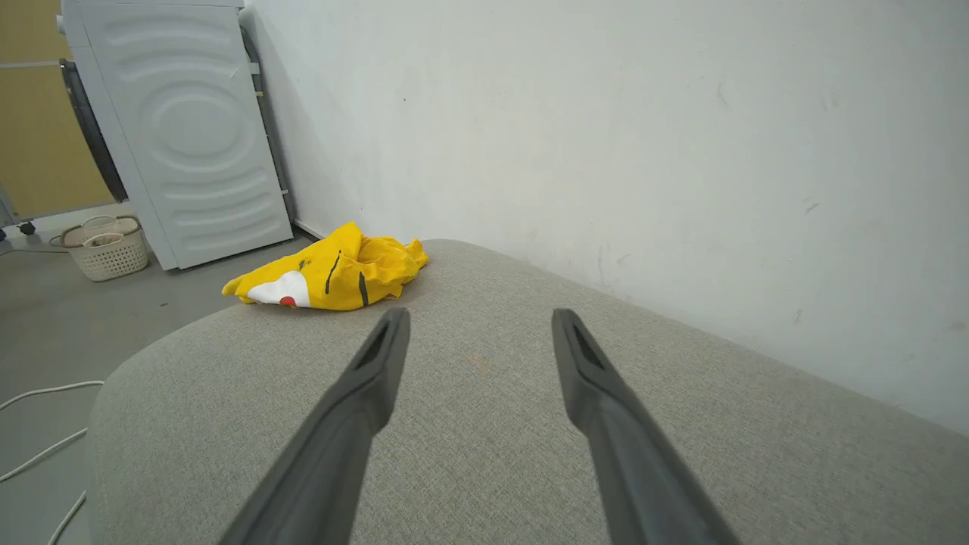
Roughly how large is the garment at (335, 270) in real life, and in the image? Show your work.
Physical size: about 23.5 cm
Endpoints: (239, 297), (422, 246)
Size in pixels = sqrt((422 - 239)^2 + (297 - 246)^2) = 190 px
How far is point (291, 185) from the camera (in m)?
1.657
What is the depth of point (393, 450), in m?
0.259
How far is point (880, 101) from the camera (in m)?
0.322
